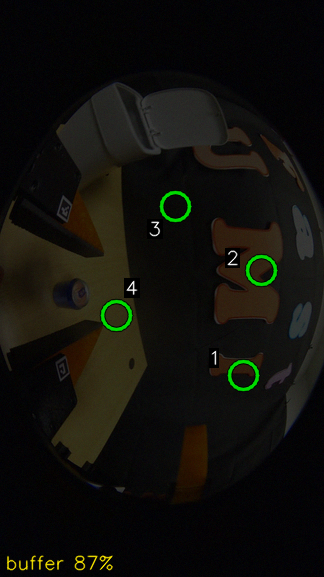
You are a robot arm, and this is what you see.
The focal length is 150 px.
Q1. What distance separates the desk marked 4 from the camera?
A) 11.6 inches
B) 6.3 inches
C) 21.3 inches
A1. C

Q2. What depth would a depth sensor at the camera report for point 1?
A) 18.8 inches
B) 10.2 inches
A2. A

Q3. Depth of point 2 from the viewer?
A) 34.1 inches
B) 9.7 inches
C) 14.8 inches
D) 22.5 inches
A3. C

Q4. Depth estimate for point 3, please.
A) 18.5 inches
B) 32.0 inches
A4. A

